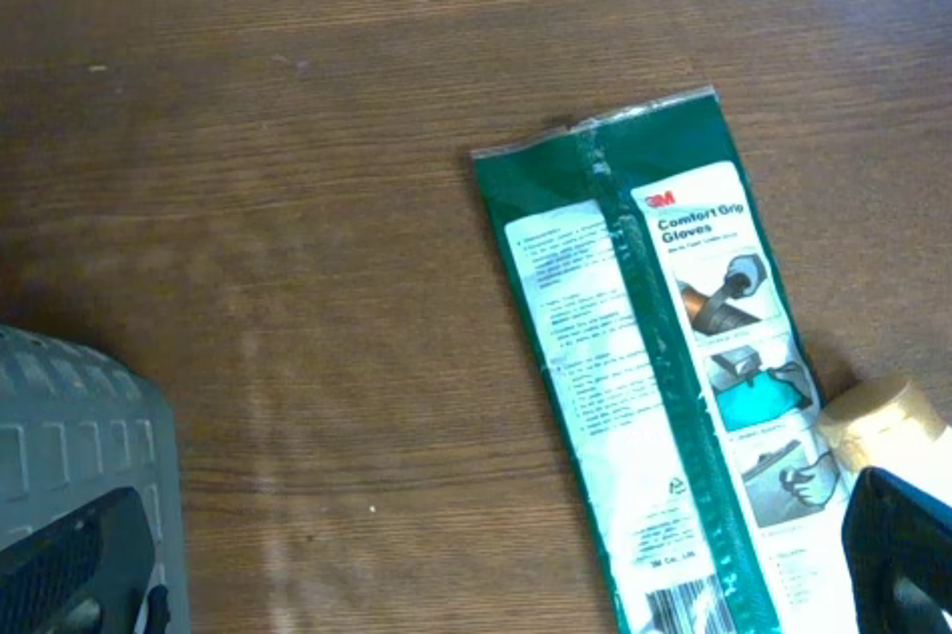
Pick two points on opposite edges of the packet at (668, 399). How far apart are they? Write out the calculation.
Actual span ≈ 12.8 cm
Opposite edges: (563, 432), (804, 357)
Span in pixels = √((804 − 563)² + (432 − 357)²) = 252 px
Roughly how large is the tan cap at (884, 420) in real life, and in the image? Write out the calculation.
Actual span ≈ 4.8 cm
Opposite edges: (835, 452), (925, 395)
Span in pixels = √((925 − 835)² + (452 − 395)²) = 107 px
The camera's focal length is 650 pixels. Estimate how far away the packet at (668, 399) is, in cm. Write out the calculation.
Depth = focal length × actual span / span in pixels = 650 × 12.8 / 252 = 33.0 cm
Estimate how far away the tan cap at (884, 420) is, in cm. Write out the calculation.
Depth = focal length × actual span / span in pixels = 650 × 4.8 / 107 = 29.2 cm
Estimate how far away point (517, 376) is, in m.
0.351
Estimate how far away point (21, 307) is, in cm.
37.7
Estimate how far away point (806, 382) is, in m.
0.327
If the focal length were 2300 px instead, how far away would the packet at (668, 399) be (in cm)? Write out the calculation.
Depth = focal length × actual span / span in pixels = 2300 × 12.8 / 252 = 116.8 cm
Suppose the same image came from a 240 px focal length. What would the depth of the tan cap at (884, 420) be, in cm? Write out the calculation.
Depth = focal length × actual span / span in pixels = 240 × 4.8 / 107 = 10.8 cm
